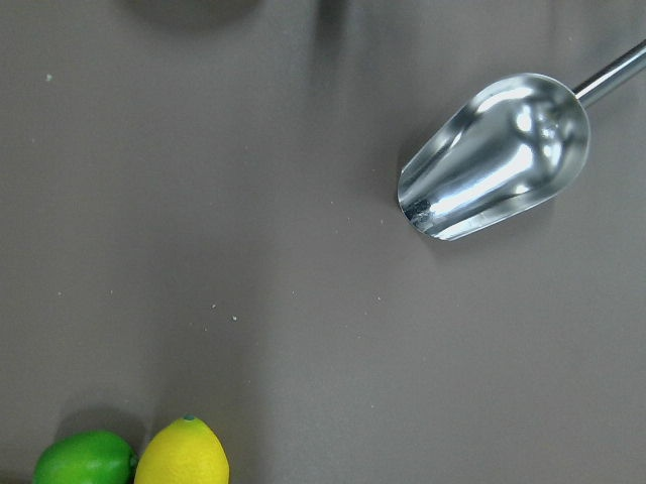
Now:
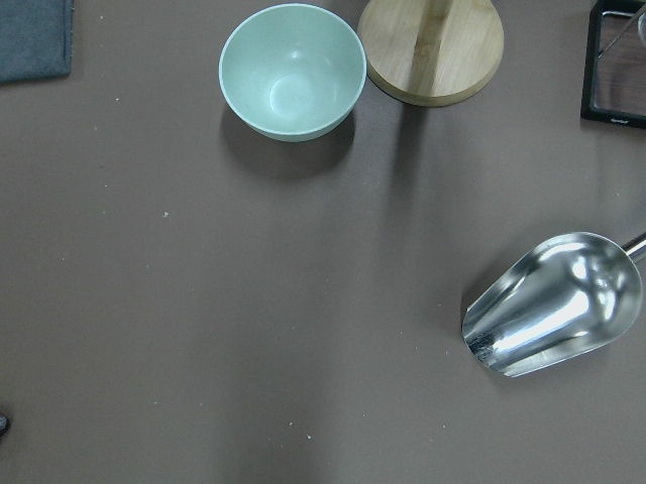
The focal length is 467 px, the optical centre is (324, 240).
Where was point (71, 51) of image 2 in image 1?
out of view
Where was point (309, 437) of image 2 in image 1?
[234, 318]
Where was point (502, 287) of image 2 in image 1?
[438, 145]
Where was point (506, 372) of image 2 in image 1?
[442, 236]
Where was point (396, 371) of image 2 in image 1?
[326, 243]
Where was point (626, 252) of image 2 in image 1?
[576, 95]
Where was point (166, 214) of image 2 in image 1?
[49, 77]
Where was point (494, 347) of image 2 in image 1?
[430, 211]
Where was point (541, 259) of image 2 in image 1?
[482, 110]
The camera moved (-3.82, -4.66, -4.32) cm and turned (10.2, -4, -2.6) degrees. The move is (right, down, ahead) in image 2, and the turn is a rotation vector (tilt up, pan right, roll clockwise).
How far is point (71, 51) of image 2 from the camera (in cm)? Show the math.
Same point in image 1: out of view, so can't triangulate
Depth ≈ 49.9 cm
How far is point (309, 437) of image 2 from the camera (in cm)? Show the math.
Same point in image 1: (234, 318)
Lens distortion: small
Without the rotation = (234, 318) rotated by (-10.2, 4, 2.6) degrees = (259, 402)
Shift in x = 259 - 309 = -50 px
Pixels from centre = 259 - 324 = -65 px
Depth = (focal length × move right - pixels from centre × move ahead) / shift = (467 × (-3.82) - (-65) × (-4.32)) / (-50) = (-1783.94 - 280.8) / (-50) = -2064.74 / (-50) = 41.3 cm
